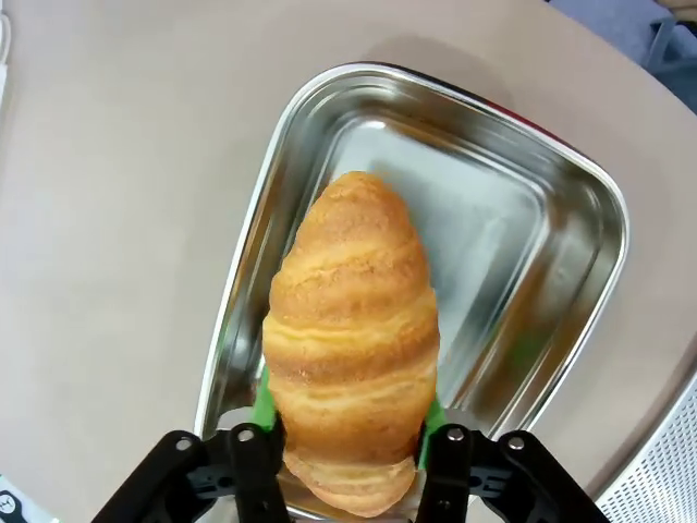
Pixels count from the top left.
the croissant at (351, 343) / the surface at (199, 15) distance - 7 in
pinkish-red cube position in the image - no pinkish-red cube in view
